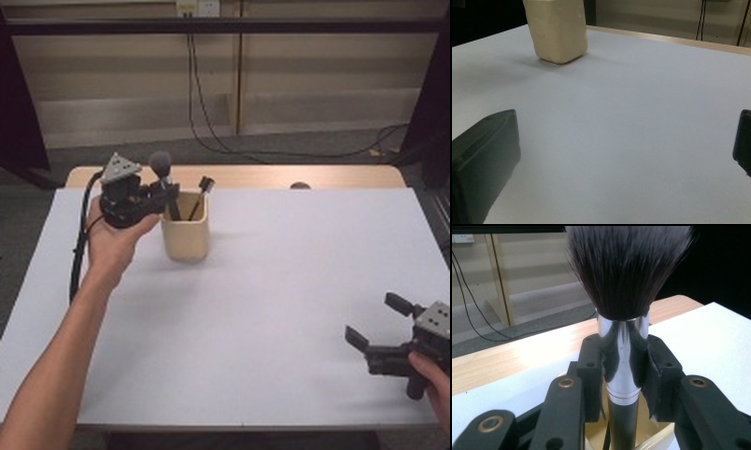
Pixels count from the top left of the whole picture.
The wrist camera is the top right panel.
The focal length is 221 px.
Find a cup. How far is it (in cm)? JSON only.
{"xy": [555, 26], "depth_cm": 35.3}
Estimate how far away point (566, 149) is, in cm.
22.1
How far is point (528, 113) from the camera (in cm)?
27.8
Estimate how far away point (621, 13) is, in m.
1.670
